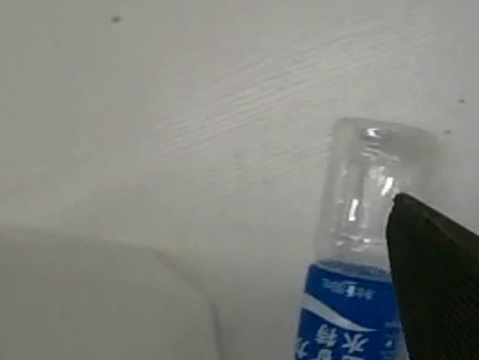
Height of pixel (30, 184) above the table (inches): 0.0
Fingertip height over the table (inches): 13.8
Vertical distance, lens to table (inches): 19.3
